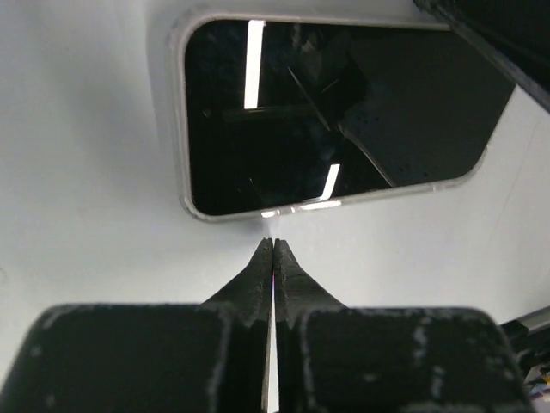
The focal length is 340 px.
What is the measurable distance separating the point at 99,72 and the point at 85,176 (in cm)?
3.6

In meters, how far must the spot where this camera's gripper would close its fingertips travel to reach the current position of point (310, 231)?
0.023

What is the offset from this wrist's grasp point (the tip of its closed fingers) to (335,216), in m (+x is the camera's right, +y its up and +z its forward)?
(0.031, 0.013, 0.013)

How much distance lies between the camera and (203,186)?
131 mm

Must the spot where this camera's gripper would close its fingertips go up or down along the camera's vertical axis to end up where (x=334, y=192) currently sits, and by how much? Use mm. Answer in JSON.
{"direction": "up", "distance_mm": 24}

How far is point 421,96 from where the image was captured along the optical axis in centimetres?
14.6

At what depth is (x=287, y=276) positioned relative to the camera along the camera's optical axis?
100 mm

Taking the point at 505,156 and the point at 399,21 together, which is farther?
the point at 505,156

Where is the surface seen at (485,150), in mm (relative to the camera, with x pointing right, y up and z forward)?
(114, 30, 178)

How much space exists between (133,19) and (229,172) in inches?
2.30

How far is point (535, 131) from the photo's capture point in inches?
7.32

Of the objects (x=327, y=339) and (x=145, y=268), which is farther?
(x=145, y=268)

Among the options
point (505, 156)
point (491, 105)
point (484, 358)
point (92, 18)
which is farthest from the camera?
point (505, 156)

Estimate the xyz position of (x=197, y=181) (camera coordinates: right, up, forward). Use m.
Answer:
(-0.031, 0.009, 0.129)

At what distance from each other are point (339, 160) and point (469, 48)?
0.240 feet

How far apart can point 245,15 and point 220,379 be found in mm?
110

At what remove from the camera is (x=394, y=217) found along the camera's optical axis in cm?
17.7

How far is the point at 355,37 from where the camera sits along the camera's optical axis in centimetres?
12.3

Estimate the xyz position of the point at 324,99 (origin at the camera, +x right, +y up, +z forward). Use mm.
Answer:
(19, 42, 130)

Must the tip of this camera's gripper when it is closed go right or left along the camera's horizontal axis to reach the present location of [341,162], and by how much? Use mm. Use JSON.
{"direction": "right", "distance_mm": 31}

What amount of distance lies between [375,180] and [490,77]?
0.235 ft

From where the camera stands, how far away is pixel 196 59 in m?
0.109

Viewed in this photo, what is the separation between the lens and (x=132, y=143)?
0.382 feet

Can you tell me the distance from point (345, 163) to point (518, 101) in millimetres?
104

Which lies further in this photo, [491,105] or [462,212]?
[462,212]

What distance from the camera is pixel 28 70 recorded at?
0.321 feet

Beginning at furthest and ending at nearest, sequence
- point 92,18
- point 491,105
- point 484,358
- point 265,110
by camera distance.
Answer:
point 491,105
point 265,110
point 92,18
point 484,358
